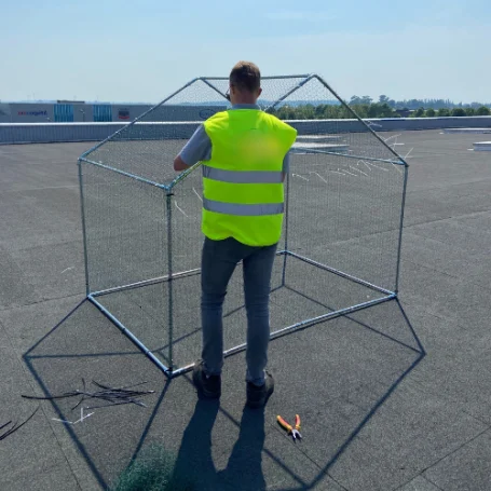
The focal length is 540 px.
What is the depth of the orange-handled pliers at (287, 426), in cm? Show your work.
Opposite edges: (296, 414), (296, 441)
Real size across the view ≈ 18.0 cm
Size in the image = 441 - 414 = 27 px
Distance = focal length · real size / size in the image = 540 · 18.0 / 27 = 360.0 cm
